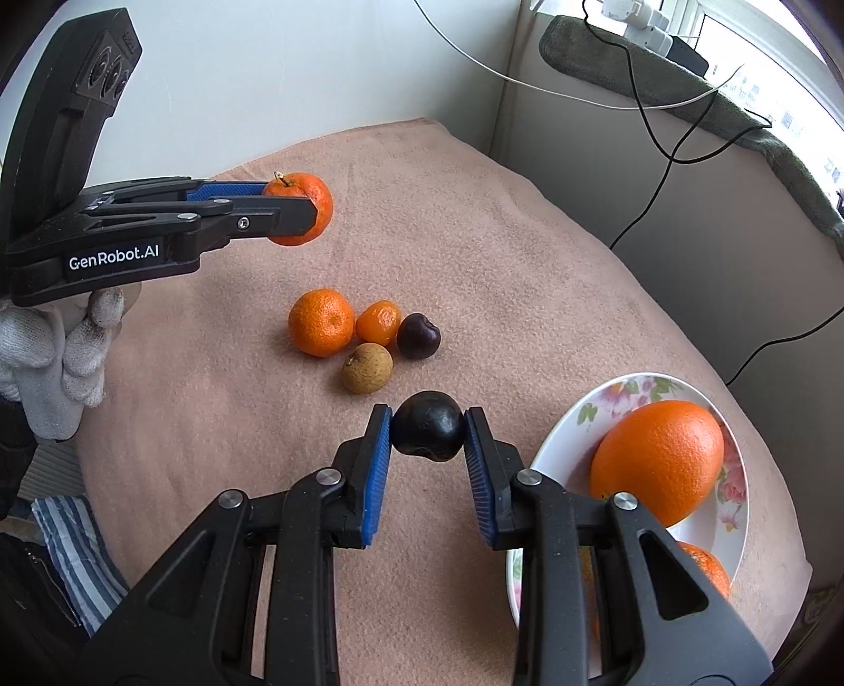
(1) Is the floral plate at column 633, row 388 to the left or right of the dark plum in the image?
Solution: right
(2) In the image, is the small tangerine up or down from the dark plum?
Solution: up
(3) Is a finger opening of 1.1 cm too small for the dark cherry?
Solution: yes
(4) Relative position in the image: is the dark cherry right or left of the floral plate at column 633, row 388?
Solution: left
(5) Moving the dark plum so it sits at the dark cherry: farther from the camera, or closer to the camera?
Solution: farther
